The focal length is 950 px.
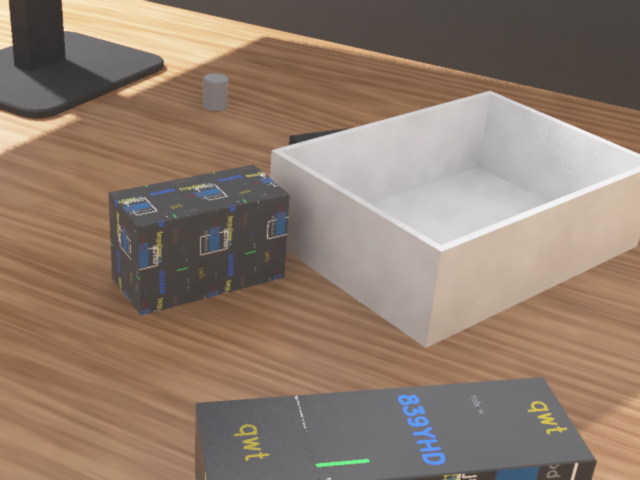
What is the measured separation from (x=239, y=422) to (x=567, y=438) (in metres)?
0.169

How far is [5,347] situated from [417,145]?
0.405m

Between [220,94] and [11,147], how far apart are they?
22.4 cm

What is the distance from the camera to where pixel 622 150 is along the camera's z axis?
80.5cm

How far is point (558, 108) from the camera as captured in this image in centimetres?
110.0

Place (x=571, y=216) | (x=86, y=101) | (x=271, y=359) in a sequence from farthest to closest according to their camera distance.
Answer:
(x=86, y=101), (x=571, y=216), (x=271, y=359)

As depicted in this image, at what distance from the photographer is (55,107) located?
38.34 inches

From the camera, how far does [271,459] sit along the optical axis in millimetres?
461

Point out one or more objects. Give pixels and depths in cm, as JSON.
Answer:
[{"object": "cylinder", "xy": [215, 92], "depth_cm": 100.6}]

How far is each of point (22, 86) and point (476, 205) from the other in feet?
1.641

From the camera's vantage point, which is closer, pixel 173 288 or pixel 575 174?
pixel 173 288

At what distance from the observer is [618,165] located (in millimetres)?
812

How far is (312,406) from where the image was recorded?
19.58 inches

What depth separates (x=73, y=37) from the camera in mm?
1162

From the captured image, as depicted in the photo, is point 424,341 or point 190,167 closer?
point 424,341

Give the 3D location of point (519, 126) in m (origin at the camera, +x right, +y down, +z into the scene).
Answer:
(0.185, -0.105, 0.883)

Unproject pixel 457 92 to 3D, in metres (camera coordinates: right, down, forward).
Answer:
(0.162, -0.174, 1.122)

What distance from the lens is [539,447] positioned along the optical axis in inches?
18.99
